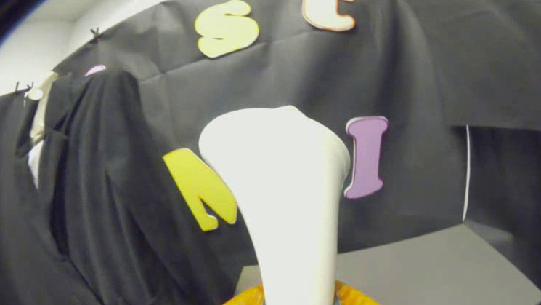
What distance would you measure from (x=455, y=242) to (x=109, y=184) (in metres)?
0.65

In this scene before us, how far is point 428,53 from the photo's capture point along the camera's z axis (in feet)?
1.97

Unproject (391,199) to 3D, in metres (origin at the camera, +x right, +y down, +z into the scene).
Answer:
(0.434, 0.183, 0.759)

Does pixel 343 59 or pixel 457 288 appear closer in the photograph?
pixel 457 288

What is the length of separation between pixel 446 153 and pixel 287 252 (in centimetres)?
79.5

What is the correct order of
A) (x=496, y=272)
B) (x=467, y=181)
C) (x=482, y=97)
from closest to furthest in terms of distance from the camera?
(x=496, y=272)
(x=482, y=97)
(x=467, y=181)

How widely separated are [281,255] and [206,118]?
636mm

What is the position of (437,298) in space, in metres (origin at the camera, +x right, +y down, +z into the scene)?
(0.268, 0.260, 0.241)

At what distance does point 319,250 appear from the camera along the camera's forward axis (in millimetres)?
108

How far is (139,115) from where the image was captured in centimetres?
28.7

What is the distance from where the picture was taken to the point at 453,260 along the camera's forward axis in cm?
31.7

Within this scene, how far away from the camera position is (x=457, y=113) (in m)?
0.56

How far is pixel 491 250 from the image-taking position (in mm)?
292

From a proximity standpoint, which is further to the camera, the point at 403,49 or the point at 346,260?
the point at 403,49

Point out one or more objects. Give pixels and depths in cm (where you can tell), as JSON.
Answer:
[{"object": "white garment steamer", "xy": [290, 214], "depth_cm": 11.6}, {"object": "grey table", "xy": [450, 279], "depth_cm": 27.0}, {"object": "pale hanger", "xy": [41, 106]}, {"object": "black garment", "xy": [101, 201], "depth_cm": 25.8}]

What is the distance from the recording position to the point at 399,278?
326 millimetres

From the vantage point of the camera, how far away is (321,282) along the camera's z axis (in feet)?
0.32

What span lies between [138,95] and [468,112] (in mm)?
783
